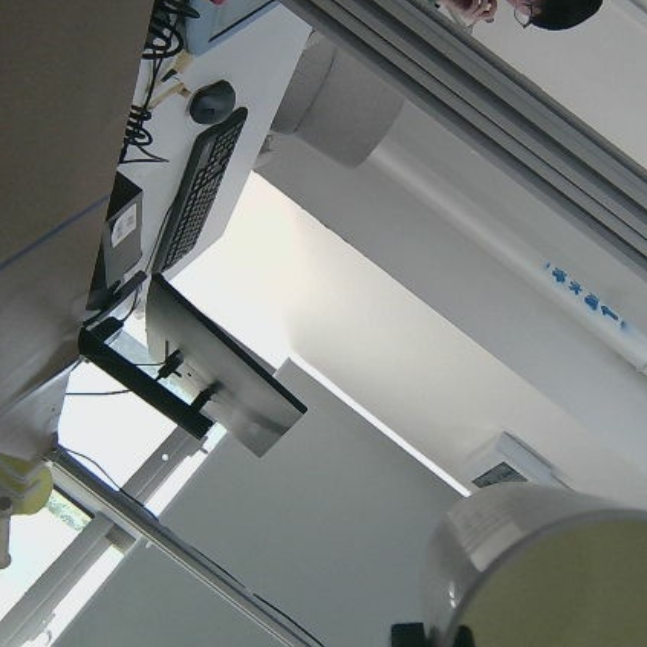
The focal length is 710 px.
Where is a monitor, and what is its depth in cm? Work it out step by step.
Pixel: (231, 387)
Opposite edges: (145, 313), (285, 432)
Span in pixels = √((285 − 145)² + (432 − 313)²) = 184 px
Physical span ≈ 31.3 cm
Distance from the camera = focal length × physical span ÷ span in pixels = 710 × 31.3 ÷ 184 = 120.8 cm
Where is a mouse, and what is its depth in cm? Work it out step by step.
Pixel: (211, 104)
Opposite edges: (206, 88), (220, 122)
Span in pixels = √((220 − 206)² + (122 − 88)²) = 37 px
Physical span ≈ 6.1 cm
Distance from the camera = focal length × physical span ÷ span in pixels = 710 × 6.1 ÷ 37 = 117.1 cm
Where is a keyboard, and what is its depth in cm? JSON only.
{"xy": [214, 146], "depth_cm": 130.1}
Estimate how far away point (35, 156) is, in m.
0.64
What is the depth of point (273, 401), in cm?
111.8
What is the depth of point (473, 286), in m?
2.59
